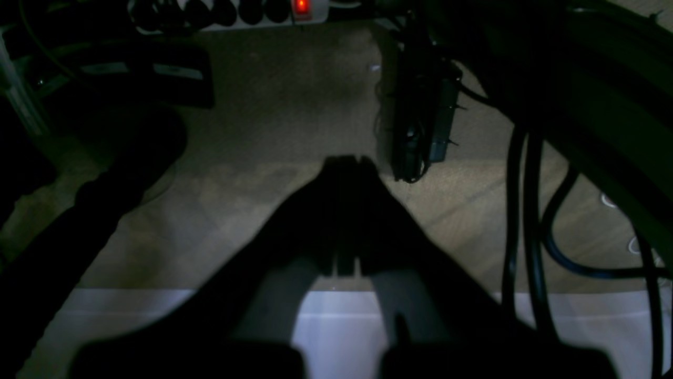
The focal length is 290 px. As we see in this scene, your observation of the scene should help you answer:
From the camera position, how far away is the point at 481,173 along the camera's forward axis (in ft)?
2.241

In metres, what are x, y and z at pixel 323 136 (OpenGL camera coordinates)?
(-0.042, 0.122, -0.622)

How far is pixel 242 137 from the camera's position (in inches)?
24.79

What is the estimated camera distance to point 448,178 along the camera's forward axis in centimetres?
69.8

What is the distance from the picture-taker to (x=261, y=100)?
573 mm

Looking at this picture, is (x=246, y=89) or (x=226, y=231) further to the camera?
(x=226, y=231)

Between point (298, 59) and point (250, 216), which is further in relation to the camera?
point (250, 216)

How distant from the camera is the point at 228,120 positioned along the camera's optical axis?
606 millimetres

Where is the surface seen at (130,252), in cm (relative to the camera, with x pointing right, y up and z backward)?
(-69.8, -19.7, -93.3)

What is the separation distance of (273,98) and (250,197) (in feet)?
0.944

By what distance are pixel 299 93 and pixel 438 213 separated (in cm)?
47.6

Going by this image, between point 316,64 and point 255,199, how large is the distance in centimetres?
38.4

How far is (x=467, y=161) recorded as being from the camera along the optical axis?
664 millimetres

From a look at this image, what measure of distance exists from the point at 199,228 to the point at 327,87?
1.887 ft

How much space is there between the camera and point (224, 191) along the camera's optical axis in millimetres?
739

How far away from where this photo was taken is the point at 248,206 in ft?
2.522

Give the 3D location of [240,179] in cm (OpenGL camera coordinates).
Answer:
(-25.4, 3.3, -71.0)

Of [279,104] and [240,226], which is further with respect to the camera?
[240,226]

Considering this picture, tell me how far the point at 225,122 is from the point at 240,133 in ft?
0.120

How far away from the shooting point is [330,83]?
1.786 feet

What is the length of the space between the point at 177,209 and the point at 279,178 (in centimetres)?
32.9
